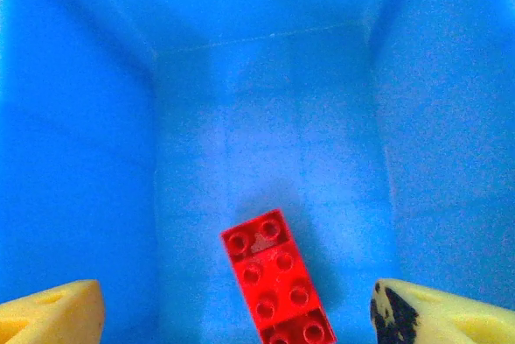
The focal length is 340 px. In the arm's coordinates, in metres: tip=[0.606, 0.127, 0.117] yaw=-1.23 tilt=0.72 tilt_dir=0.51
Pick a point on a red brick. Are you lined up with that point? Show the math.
Red brick: at (279, 293)
Spot straight below the gripper: (258, 281)
Gap right in the picture ≈ 0.010 m
Gap up in the picture ≈ -0.006 m
Picture right, in the arm's axes = (cos(yaw), sin(yaw)) = (cos(-1.23), sin(-1.23)) = (0.334, -0.942)
Picture up, in the arm's axes = (-sin(yaw), cos(yaw)) = (0.942, 0.334)
Move = gap right × picture right + gap up × picture up = 0.010 × (0.334, -0.942) + (-0.006) × (0.942, 0.334) = (-0.002, -0.011) m
Goal = tip + move = (0.606, 0.127) + (-0.002, -0.011) = (0.604, 0.116) m
Distance to move = √((-0.002)² + (-0.011)²) = 0.011 m
Lined up (within 0.02 m)? 0.011 < 0.02, so yes
